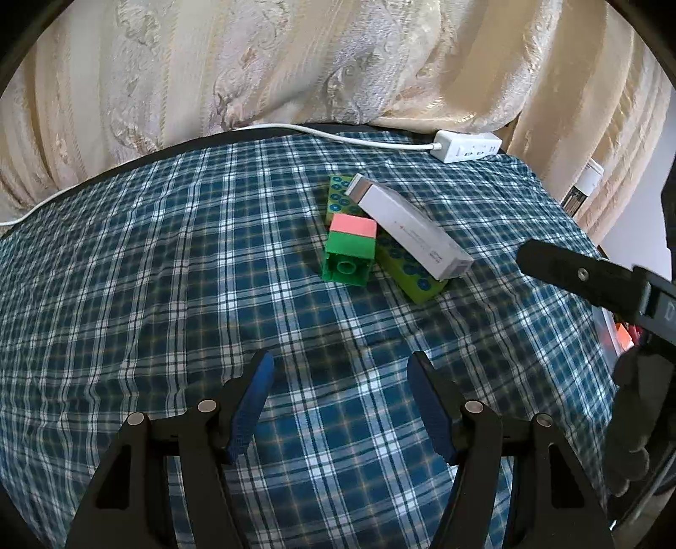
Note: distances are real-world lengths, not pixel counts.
straight-line distance pixel <120, 350> to pixel <255, 243> ... 13.6 cm
pixel <265, 137> depth ... 31.5 cm
pixel <255, 243> camera range ... 19.9 cm
nearer the camera, pixel <420, 388> or pixel <215, 221> ... pixel <420, 388>
